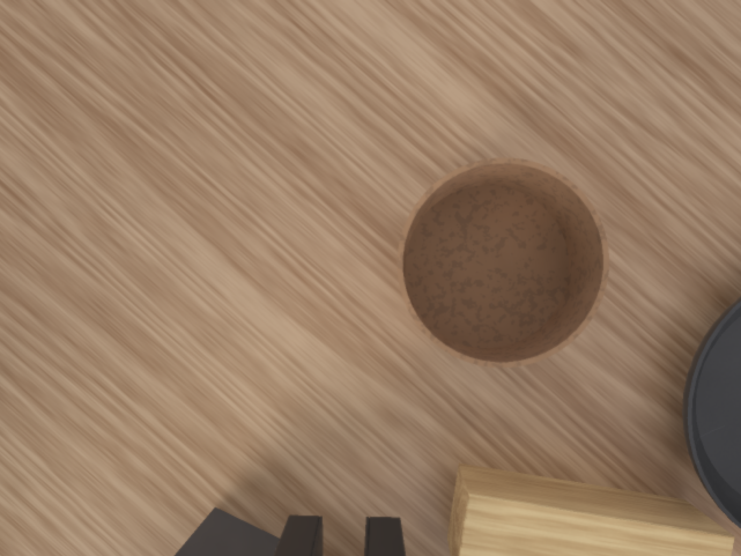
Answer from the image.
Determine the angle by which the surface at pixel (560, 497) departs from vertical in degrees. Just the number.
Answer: 0
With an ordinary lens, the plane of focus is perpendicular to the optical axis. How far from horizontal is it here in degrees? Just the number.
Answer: 3
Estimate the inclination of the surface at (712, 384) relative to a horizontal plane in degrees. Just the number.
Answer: 0
